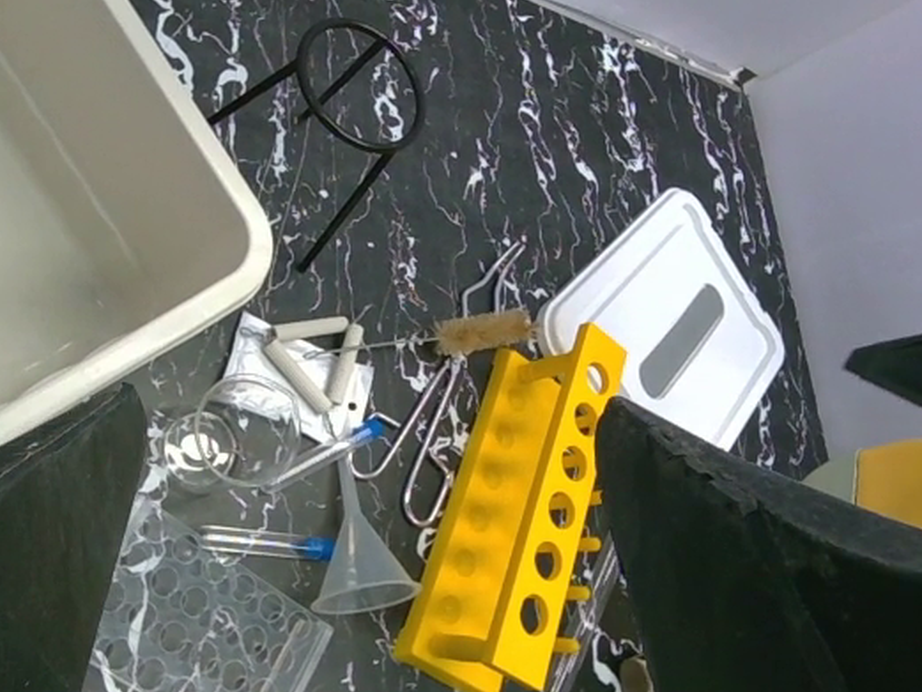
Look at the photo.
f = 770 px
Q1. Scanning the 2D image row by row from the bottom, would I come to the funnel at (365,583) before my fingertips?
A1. Yes.

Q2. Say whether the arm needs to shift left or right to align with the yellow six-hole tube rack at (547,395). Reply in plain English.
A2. From the hand's current position, the yellow six-hole tube rack at (547,395) is to the right.

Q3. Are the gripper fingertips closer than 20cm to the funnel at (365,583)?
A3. no

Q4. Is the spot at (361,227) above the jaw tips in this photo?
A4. Yes.

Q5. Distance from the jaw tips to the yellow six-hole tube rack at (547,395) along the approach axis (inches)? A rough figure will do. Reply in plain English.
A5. Along the gripper's pointing direction, the yellow six-hole tube rack at (547,395) lies ahead of the fingertips by 8in.

